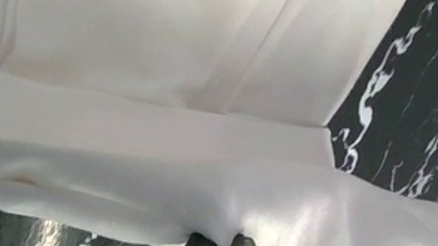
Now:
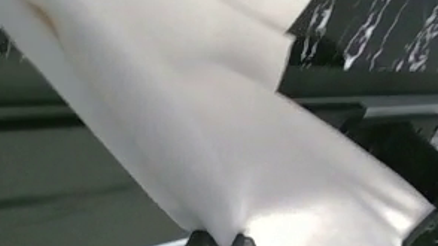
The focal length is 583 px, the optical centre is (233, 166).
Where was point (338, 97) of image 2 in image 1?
out of view
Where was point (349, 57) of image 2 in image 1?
out of view
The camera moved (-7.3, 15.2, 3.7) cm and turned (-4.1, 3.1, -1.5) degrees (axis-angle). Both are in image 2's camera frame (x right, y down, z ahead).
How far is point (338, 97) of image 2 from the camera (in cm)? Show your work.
Same point in image 1: out of view, so can't triangulate
Estimated depth ~ 51.2 cm
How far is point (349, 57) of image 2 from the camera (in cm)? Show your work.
Same point in image 1: out of view, so can't triangulate
Estimated depth ~ 47.8 cm
